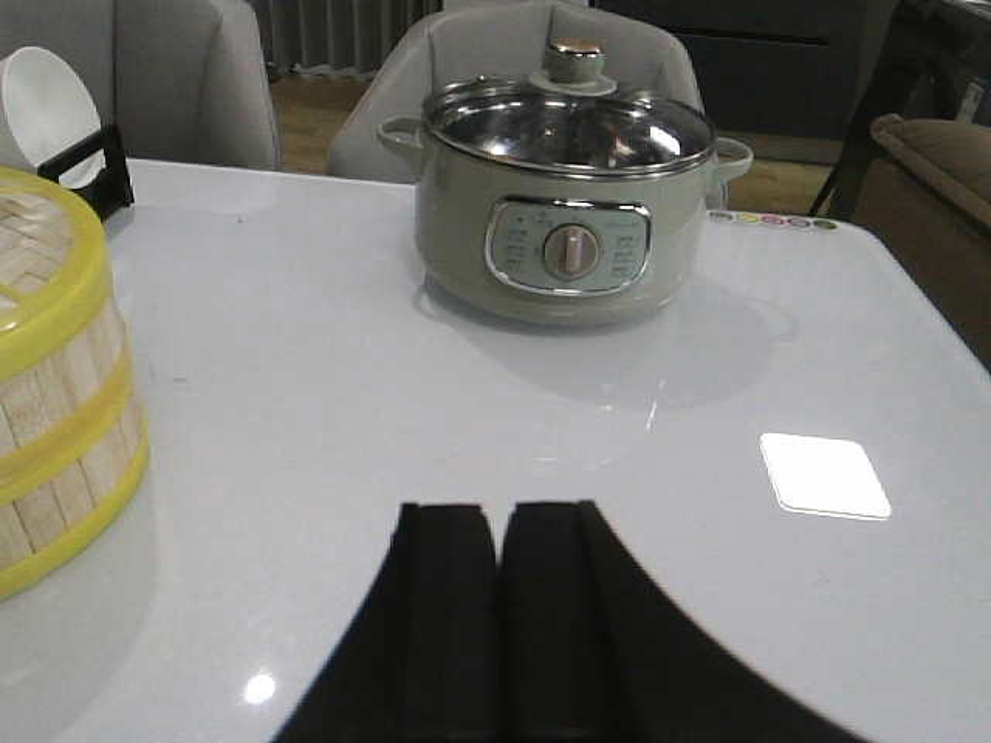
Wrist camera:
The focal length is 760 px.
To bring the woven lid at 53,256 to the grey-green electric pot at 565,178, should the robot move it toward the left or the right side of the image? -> right
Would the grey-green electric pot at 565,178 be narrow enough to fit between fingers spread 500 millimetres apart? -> yes
